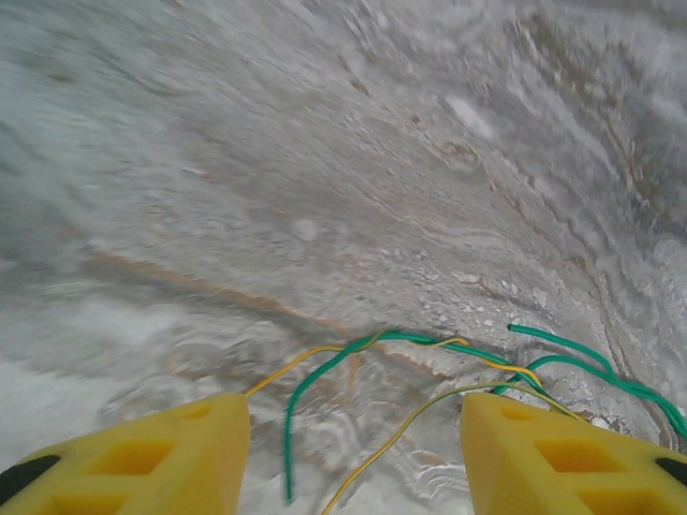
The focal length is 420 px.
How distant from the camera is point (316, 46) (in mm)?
212

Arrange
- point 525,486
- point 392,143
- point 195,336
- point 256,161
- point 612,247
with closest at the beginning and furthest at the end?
point 525,486 → point 195,336 → point 256,161 → point 392,143 → point 612,247

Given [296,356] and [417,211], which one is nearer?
[296,356]

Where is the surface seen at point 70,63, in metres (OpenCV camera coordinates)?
(-0.119, -0.083, 0.177)

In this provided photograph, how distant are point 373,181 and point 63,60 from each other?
0.144 m

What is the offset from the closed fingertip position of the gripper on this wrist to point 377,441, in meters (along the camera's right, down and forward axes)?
(0.011, 0.043, 0.086)

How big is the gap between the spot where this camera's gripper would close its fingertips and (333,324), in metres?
0.092

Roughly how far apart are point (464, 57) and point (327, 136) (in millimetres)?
100

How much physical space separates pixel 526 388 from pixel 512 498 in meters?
0.151

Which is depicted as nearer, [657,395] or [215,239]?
[215,239]

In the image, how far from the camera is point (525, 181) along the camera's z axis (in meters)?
0.230

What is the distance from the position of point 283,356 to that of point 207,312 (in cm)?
3.6

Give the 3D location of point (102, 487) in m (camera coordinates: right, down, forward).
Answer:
(-0.034, 0.032, 0.058)

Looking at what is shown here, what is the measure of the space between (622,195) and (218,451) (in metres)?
0.264

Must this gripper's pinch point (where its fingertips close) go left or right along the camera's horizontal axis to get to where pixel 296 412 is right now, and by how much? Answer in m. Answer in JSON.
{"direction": "left", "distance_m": 0.023}

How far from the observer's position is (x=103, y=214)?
0.168 meters

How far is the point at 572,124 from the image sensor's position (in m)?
0.249

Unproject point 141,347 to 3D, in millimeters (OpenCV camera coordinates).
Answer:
(-80, 34, 162)

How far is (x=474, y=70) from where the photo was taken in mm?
237

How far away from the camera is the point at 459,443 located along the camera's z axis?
18.8cm

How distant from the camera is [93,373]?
156 mm

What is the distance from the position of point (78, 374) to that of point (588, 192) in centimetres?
26.6

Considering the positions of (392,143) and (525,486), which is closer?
(525,486)

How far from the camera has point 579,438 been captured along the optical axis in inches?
2.75

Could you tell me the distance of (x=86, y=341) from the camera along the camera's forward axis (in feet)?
0.516

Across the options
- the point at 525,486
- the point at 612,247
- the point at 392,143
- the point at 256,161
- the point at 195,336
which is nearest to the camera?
the point at 525,486

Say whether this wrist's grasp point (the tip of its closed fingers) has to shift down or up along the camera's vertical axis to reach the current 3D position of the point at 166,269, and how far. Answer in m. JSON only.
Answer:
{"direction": "up", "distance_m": 0.030}
